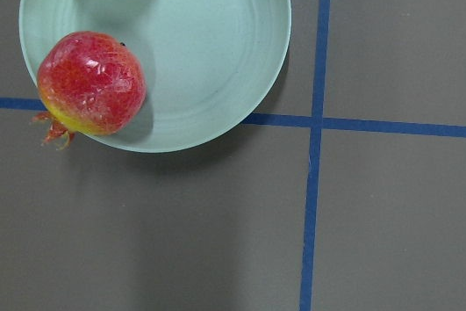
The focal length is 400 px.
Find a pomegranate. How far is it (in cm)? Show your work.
Location: (90, 77)
Edge pixels: (71, 33), (98, 135)
Apparent span = sqrt((98 - 71)^2 + (135 - 33)^2) = 106 px
Actual span ≈ 7.8 cm
Distance from the camera = focal length * actual span / apparent span = 400 * 7.8 / 106 = 29.4 cm
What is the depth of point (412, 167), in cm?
37.3
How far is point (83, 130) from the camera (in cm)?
31.3
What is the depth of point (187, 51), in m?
0.368
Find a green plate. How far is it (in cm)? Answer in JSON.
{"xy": [204, 21], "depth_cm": 36.9}
